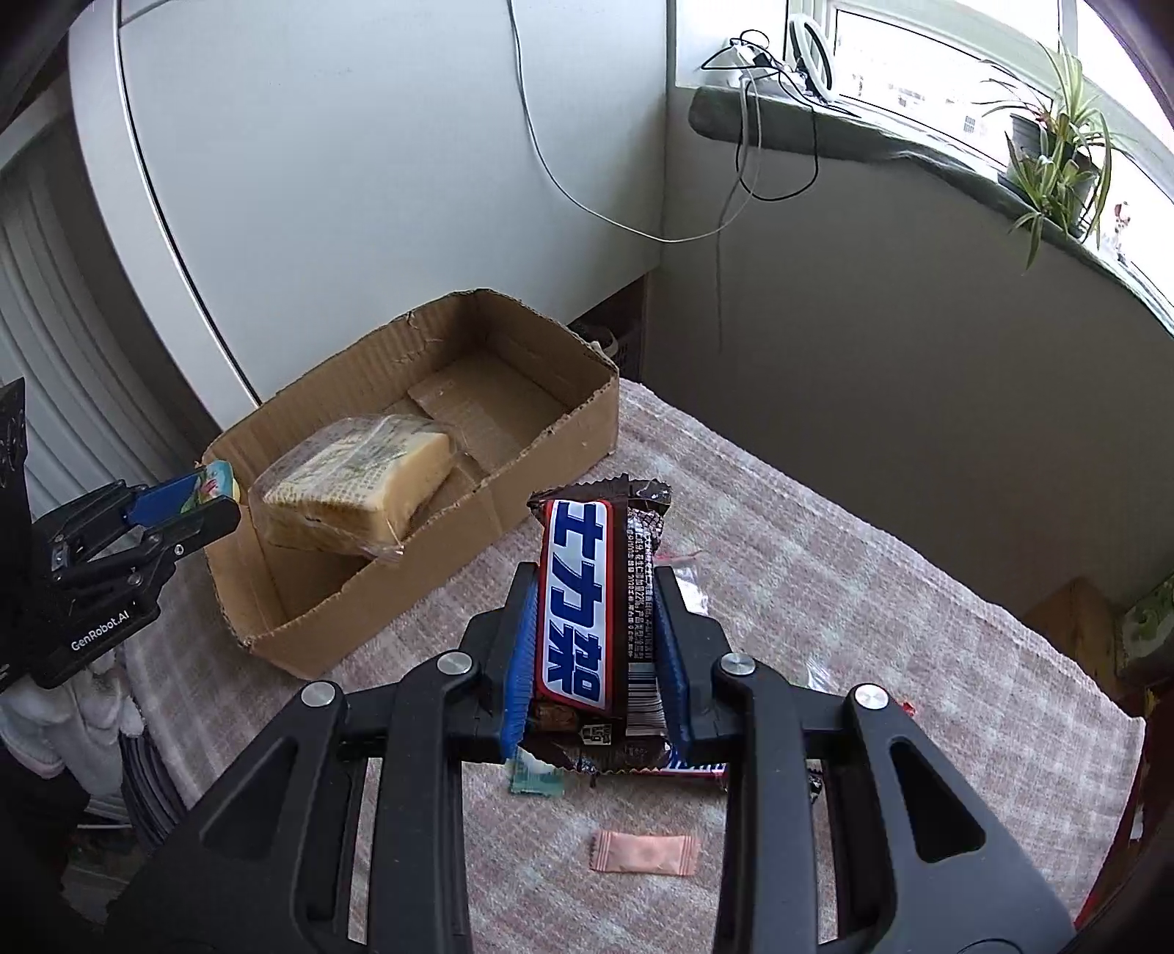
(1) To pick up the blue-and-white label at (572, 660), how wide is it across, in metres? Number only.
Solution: 0.015
